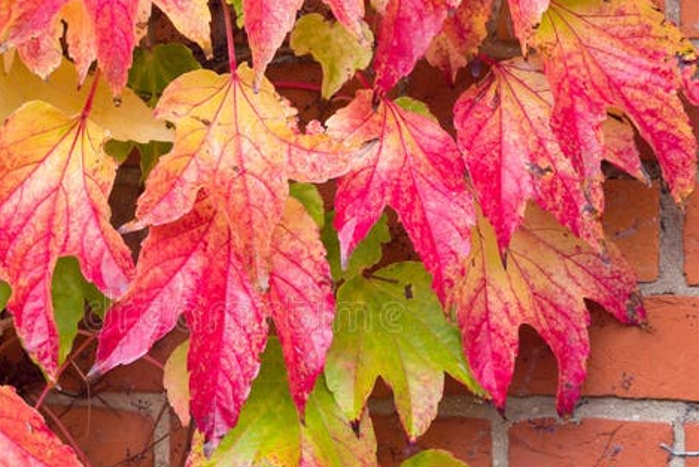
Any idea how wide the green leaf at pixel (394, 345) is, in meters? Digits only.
0.10
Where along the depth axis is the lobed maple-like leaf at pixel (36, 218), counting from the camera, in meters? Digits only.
1.19
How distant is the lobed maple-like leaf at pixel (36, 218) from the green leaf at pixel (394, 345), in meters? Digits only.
0.24
